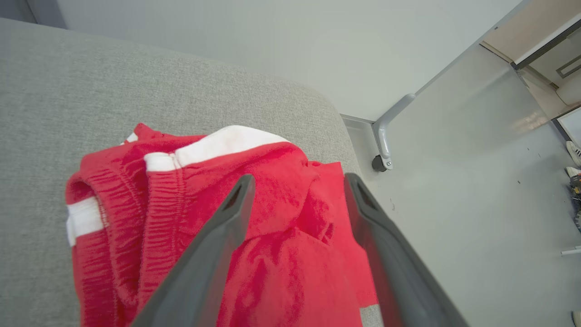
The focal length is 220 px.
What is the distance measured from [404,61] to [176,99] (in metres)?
0.677

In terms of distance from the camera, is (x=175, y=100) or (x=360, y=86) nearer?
(x=175, y=100)

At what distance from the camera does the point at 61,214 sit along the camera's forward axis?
14.8cm

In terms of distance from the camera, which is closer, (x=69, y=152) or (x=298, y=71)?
(x=69, y=152)

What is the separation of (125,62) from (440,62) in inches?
30.89

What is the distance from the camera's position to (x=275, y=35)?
0.540 m

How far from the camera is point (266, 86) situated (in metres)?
0.314

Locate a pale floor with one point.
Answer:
(476, 182)

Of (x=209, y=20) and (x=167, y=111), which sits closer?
(x=167, y=111)

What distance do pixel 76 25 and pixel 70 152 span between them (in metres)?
0.493

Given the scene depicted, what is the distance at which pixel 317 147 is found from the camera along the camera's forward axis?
294mm

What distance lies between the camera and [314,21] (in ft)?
1.712

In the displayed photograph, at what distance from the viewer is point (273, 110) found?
11.60 inches

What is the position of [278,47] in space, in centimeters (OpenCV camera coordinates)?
(-2.8, -29.4, 57.0)

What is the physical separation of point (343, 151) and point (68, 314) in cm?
30.1

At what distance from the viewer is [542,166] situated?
1801mm

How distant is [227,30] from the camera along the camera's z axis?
1.677 feet

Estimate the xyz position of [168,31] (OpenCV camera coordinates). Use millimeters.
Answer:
(-273, -295, 492)

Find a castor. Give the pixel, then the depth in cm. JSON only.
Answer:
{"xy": [379, 163], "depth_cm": 85.9}
